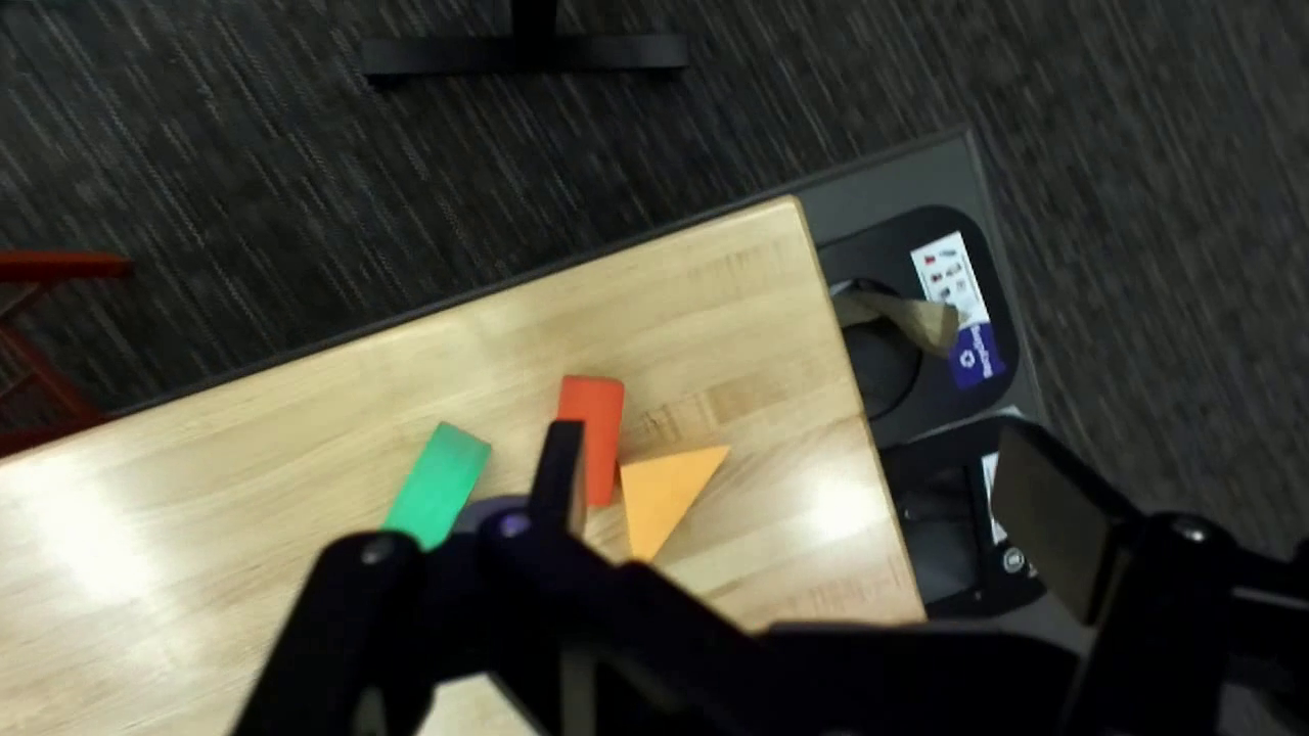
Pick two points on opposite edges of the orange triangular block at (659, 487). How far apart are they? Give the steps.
Physical size ≈ 4.9 cm
Edges: (627, 464), (689, 508)
Apparent size = √((689 − 627)² + (508 − 464)²) = 76 px
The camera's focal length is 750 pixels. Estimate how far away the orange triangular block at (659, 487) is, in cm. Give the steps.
Distance from the camera = focal length × physical size ÷ apparent size = 750 × 4.9 ÷ 76 = 48.4 cm
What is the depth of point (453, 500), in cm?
44.8
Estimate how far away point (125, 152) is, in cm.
131.6
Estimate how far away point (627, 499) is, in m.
0.472
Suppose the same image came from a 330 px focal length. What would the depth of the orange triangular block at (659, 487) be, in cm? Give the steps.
Distance from the camera = focal length × physical size ÷ apparent size = 330 × 4.9 ÷ 76 = 21.3 cm
